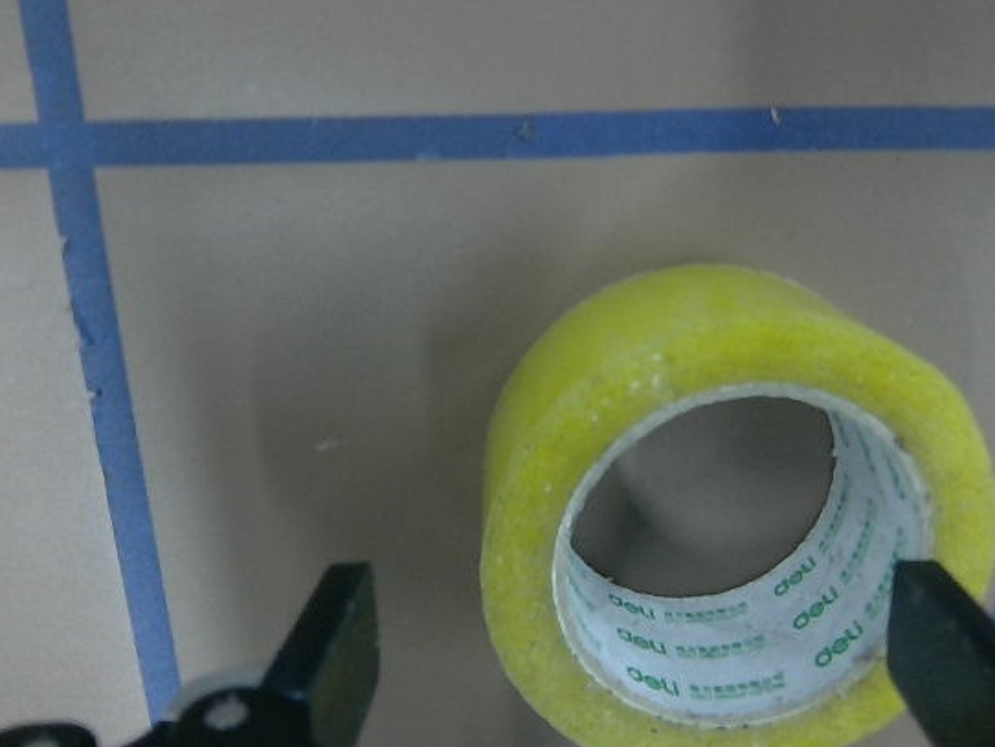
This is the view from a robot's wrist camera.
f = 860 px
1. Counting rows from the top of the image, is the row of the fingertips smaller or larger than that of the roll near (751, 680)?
Smaller.
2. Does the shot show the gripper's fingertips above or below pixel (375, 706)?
Above.
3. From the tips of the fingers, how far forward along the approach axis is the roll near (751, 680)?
4.0 centimeters.
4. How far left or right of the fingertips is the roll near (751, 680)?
Right 3.1 centimeters.
